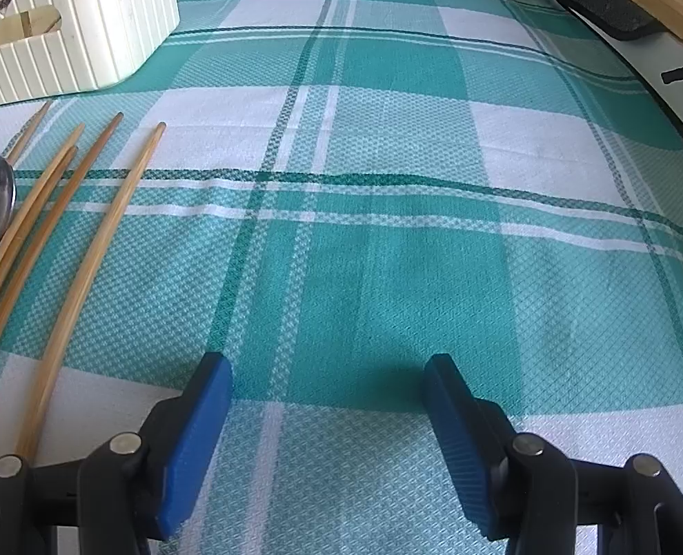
What's the additional depth of the point at x=41, y=78 compared with the point at x=105, y=347, in cm?
about 8.3cm
Between the point at x=50, y=361 and the point at x=641, y=120, what's closest to the camera?
the point at x=50, y=361
closer to camera: the point at x=219, y=299 or the point at x=479, y=143?
the point at x=219, y=299
